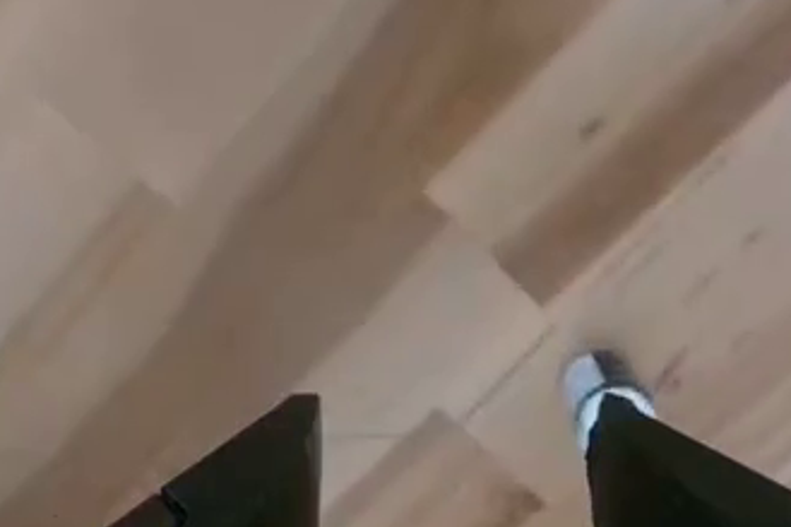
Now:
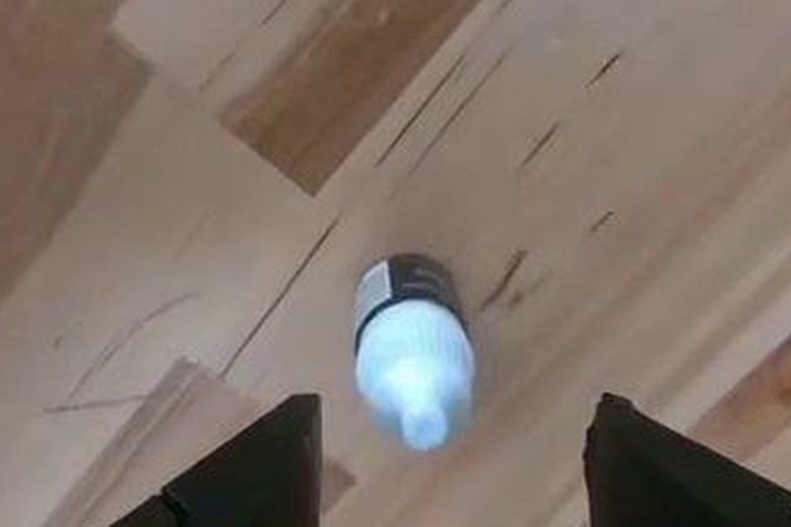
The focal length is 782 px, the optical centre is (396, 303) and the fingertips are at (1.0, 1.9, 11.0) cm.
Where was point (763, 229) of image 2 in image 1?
out of view
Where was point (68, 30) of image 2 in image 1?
[395, 191]
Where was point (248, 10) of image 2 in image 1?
[515, 187]
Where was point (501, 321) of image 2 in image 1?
[667, 398]
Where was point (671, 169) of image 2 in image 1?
out of view
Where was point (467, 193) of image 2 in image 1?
[649, 313]
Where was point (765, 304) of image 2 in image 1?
out of view
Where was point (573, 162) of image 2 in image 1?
[723, 298]
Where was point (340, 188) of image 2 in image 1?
[561, 305]
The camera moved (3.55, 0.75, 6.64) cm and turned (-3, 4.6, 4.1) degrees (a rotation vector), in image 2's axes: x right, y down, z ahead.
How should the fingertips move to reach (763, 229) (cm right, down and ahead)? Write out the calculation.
Match in image 1: out of view, so can't triangulate
Depth ≈ 14.4 cm
Right of the camera = (x - centre x) × depth / focal length = (763 - 396) × 14.4 / 782 = 6.8 cm
Down from the camera = (y - centre y) × depth / focal length = (229 - 303) × 14.4 / 782 = -1.4 cm
From the fingertips = (right, down, depth) - fingertips = (6.8, -1.4, 14.4) - (1.0, 1.9, 11.0) = (5.8, -3.3, 3.4) cm
Between the fingers? no
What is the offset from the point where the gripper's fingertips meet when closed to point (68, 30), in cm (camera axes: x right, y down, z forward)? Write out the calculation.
Match in image 1: (395, 191)
Lens distortion: small
With the camera's turn undone = (395, 191) rotated by (3, -4.6, -4.1) degrees = (322, 151)
Shift in x = 322 - 68 = 254 px
Pixels from centre = 322 - 396 = -74 px
Depth = (focal length × move right - pixels from centre × move ahead) / shift = (782 × 3.55 - (-74) × 6.64) / 254 = (2776.1 - (-491.36)) / 254 = 3267.46 / 254 = 12.9 cm
Right of the camera = (x - centre x) × depth / focal length = (68 - 396) × 12.9 / 782 = -5.4 cm
Down from the camera = (y - centre y) × depth / focal length = (30 - 303) × 12.9 / 782 = -4.5 cm
From the fingertips = (right, down, depth) - fingertips = (-5.4, -4.5, 12.9) - (1.0, 1.9, 11.0) = (-6.4, -6.4, 1.9) cm
Between the fingers? no
